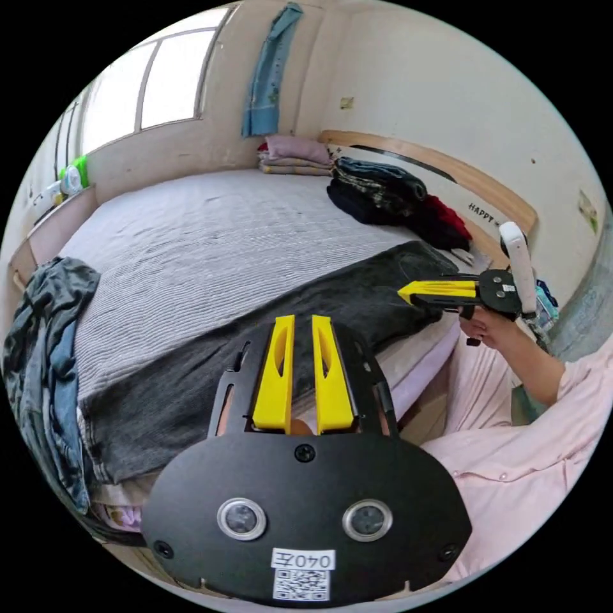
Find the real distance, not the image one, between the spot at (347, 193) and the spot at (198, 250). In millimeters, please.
Roughly 849 mm.
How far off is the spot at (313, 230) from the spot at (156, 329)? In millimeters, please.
Roughly 632 mm.
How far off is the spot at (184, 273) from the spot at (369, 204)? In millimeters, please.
Roughly 869 mm.
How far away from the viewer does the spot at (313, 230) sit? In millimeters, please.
Roughly 684 mm.
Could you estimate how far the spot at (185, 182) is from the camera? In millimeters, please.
Roughly 1097 mm.
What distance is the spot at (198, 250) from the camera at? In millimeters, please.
Roughly 483 mm.
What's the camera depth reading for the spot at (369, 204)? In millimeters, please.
Roughly 793 mm.
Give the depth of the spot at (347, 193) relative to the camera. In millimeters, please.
Roughly 886 mm.
